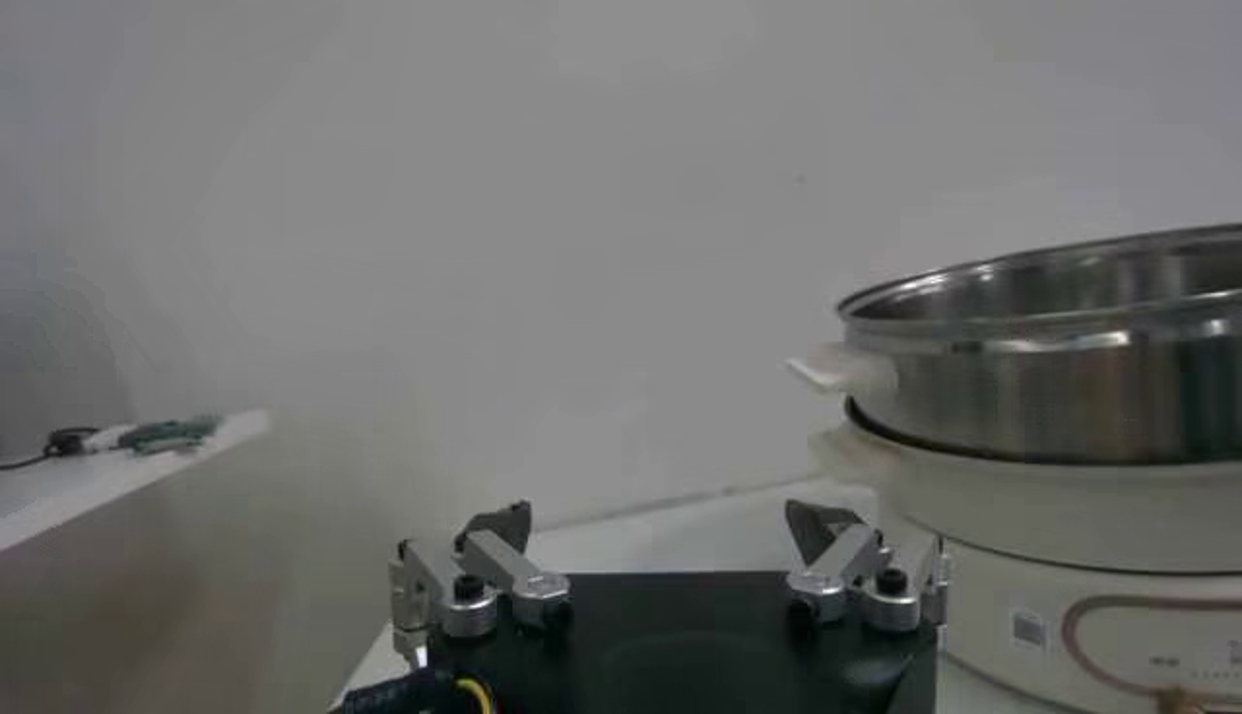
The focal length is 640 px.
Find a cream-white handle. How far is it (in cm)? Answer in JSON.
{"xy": [843, 371], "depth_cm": 38.2}
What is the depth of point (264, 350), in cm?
71.9
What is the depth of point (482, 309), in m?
0.708
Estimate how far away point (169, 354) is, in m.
0.721
